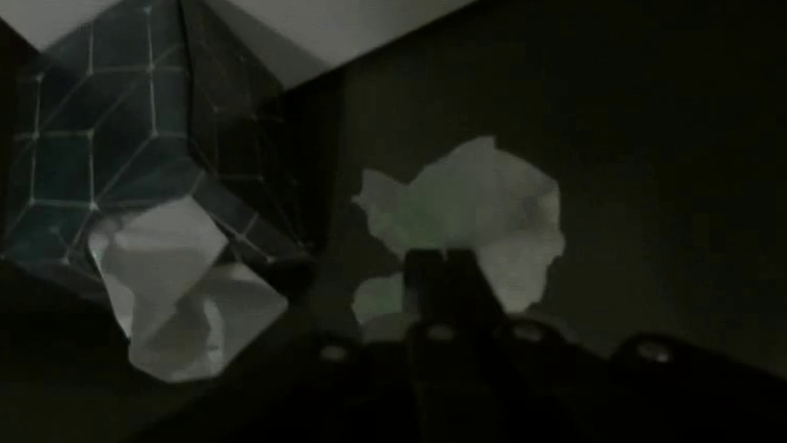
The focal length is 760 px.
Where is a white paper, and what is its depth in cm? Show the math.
Pixel: (193, 306)
Opposite edges: (106, 219), (233, 358)
Span in pixels = sqrt((233 - 106)^2 + (358 - 219)^2) = 188 px
True span: about 8.8 cm
Distance from the camera = focal length * true span / span in pixels = 760 * 8.8 / 188 = 35.6 cm
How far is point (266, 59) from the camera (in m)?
0.448
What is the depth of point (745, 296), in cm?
31.1
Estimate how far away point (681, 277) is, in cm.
32.6
